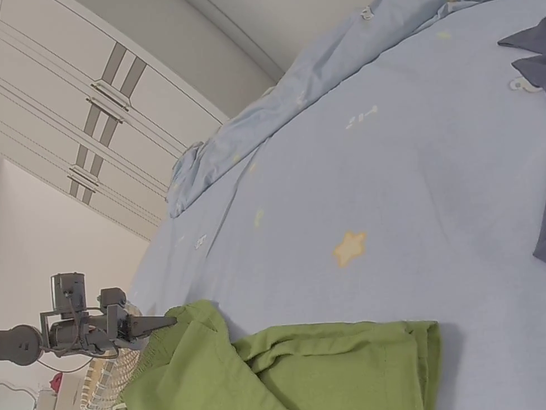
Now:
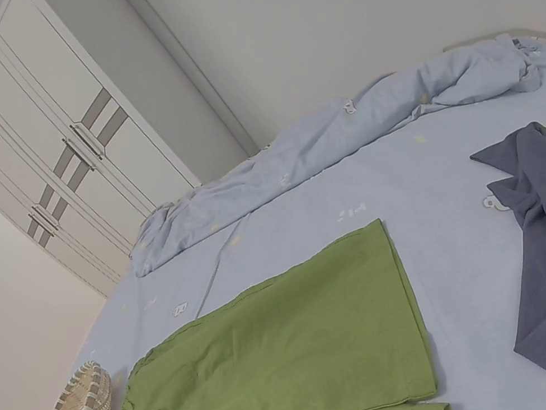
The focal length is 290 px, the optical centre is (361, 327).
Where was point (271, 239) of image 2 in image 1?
[282, 158]
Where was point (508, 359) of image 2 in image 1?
[525, 266]
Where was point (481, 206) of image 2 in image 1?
[507, 90]
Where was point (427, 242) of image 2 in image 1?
[437, 133]
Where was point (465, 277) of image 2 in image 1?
[479, 167]
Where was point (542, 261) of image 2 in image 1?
out of view
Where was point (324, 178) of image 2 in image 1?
[340, 89]
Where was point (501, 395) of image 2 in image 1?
[510, 314]
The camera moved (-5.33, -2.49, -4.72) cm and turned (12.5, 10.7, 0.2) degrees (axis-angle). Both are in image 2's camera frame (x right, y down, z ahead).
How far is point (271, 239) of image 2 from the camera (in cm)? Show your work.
Match in image 1: (282, 158)
Lens distortion: too large to triangulate
Estimated depth ≈ 51.2 cm
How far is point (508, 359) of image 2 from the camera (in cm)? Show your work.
Match in image 1: (525, 266)
Lens distortion: too large to triangulate
Estimated depth ≈ 21.1 cm
